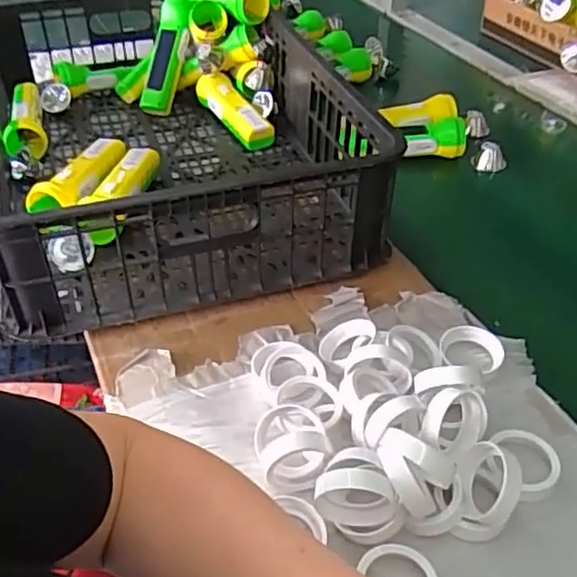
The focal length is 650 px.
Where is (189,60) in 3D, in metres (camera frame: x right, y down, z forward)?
(-0.128, -0.291, 0.829)

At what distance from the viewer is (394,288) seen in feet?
2.085

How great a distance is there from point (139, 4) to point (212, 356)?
1.620ft

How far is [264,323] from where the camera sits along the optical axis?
1.961 feet

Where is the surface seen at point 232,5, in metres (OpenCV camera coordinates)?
(-0.066, -0.333, 0.770)

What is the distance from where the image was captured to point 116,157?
72.8cm

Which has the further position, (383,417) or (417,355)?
(417,355)

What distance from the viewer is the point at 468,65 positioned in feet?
3.477

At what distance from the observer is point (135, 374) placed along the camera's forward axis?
54.6cm

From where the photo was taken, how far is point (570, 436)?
0.504 metres

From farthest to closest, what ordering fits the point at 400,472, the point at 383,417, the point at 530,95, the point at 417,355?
the point at 530,95 > the point at 417,355 > the point at 383,417 > the point at 400,472

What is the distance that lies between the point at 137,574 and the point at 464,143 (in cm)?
64.4

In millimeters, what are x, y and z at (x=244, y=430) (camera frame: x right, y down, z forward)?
(-34, 110, 496)

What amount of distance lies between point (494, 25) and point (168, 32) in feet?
1.656

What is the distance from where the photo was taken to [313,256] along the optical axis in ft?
2.197

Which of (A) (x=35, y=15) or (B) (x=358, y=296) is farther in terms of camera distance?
(A) (x=35, y=15)

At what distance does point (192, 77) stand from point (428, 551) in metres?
0.642

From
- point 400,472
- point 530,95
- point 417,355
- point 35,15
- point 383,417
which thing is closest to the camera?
point 400,472

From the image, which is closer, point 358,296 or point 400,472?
point 400,472

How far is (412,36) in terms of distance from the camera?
1.088 m

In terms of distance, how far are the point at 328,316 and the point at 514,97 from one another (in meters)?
0.639

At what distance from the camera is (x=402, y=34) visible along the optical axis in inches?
43.43

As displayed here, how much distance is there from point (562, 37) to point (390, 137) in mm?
459
